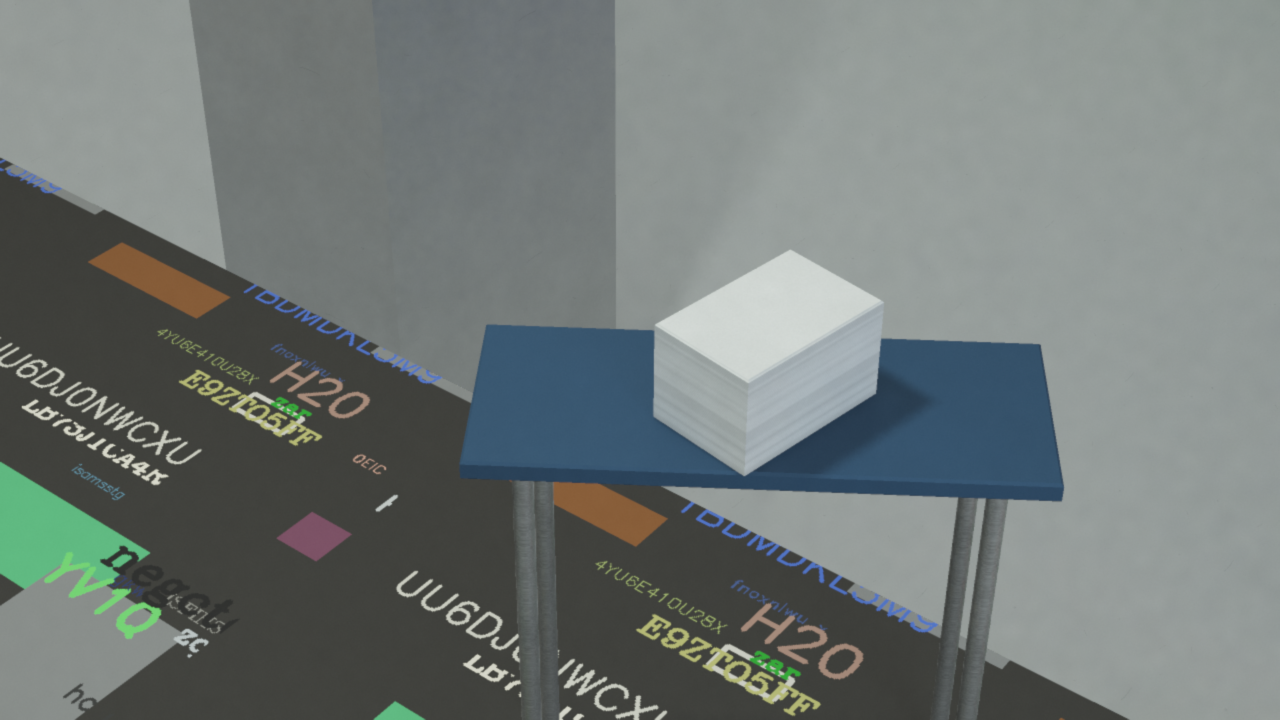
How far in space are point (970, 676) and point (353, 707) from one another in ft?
0.932

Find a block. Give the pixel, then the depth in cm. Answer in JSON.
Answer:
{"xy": [766, 360], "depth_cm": 68.7}

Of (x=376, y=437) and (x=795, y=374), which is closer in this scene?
(x=795, y=374)

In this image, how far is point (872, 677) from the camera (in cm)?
92.0

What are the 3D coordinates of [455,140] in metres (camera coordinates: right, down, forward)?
(-0.152, -0.181, 1.730)

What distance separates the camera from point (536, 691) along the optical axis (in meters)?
0.781

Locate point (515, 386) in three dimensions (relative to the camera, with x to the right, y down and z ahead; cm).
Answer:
(-4.4, 0.9, 74.2)

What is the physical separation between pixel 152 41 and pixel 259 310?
1.721m

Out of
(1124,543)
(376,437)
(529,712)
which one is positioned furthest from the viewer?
(1124,543)

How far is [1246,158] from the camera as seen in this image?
8.311 feet

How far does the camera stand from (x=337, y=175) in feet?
5.620

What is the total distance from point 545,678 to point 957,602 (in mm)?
173

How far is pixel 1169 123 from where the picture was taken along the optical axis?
2.599 meters

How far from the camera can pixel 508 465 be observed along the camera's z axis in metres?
0.709

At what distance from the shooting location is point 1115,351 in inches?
87.39

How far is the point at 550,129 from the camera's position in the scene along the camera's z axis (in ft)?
6.021

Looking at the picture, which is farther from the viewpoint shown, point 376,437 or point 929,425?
point 376,437

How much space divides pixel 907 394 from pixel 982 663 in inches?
4.10
